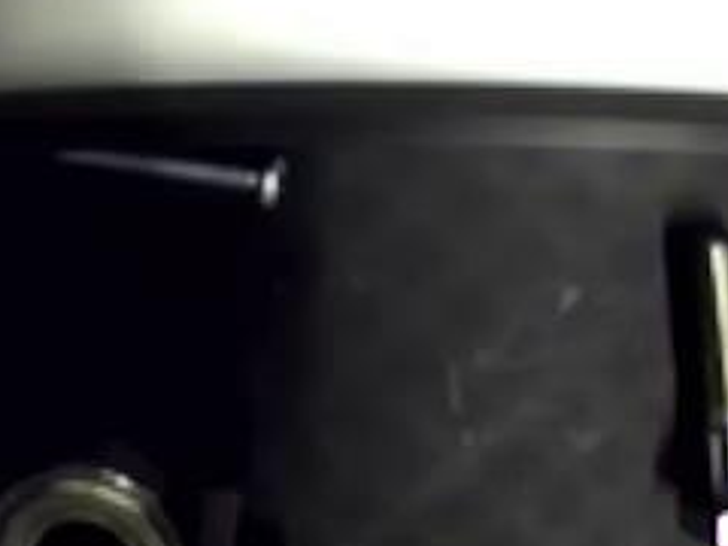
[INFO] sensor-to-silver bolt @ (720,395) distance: 167 mm
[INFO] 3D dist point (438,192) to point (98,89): 50 mm
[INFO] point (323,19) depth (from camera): 159 mm
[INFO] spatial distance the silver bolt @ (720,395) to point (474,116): 56 mm
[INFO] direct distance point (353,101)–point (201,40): 23 mm
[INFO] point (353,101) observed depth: 159 mm
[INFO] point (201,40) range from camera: 160 mm
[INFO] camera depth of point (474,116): 154 mm
